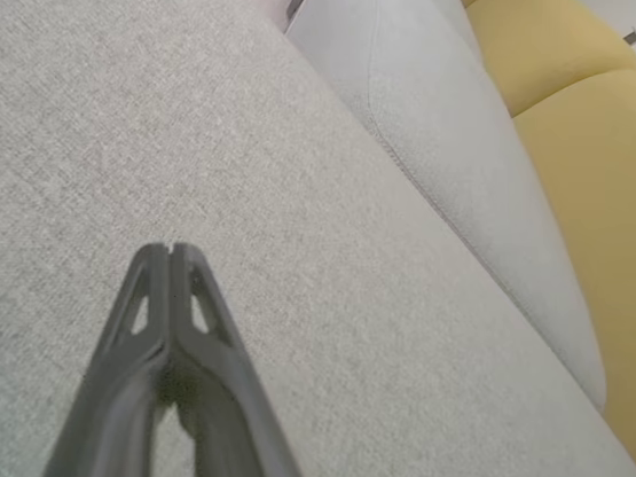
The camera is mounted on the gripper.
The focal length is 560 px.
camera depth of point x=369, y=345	24.8 centimeters
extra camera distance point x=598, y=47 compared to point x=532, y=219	85.8 centimeters
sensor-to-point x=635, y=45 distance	222.2 centimeters
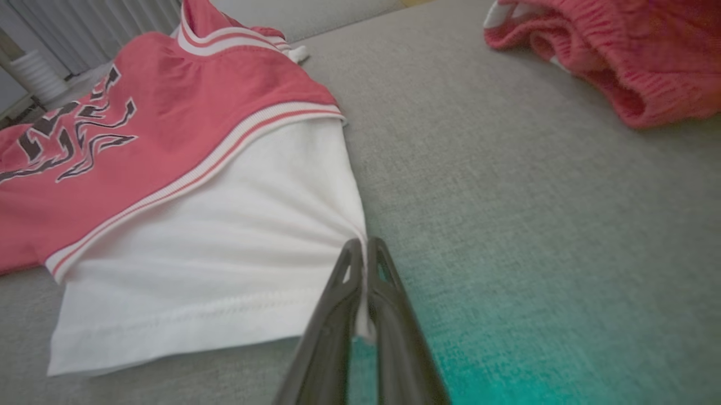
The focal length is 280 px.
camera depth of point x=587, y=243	9.6 centimeters
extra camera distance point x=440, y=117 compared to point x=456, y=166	2.3 centimeters
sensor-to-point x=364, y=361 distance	8.7 centimeters
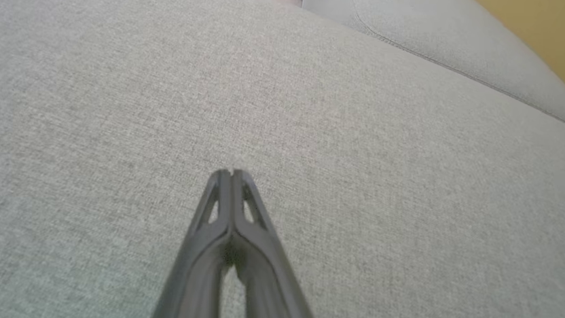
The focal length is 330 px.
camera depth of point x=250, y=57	24.0 centimeters
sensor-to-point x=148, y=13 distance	23.3 centimeters
